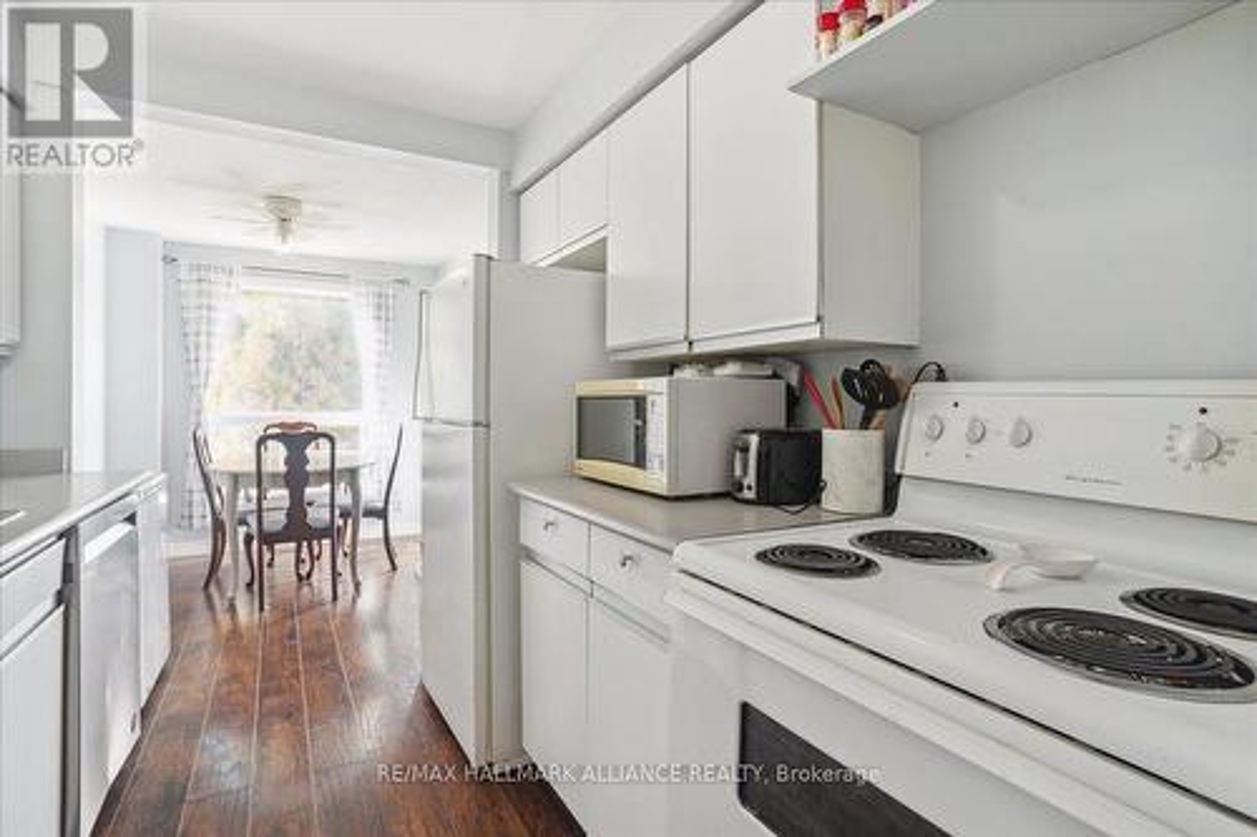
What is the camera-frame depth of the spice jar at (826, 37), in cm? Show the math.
Edges: (828, 10), (827, 56)
Physical span across the line of sight: about 8.8 cm
Span in pixels = sqrt((828 - 827)^2 + (56 - 10)^2) = 46 px
Focal length: about 640 px
Distance = focal length * physical span / span in pixels = 640 * 8.8 / 46 = 122.4 cm
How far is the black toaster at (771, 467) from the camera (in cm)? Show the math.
Edges: (731, 467), (821, 467)
Physical span across the line of sight: about 21.4 cm
Span in pixels = 821 - 731 = 90 px
Distance = focal length * physical span / span in pixels = 640 * 21.4 / 90 = 152.2 cm
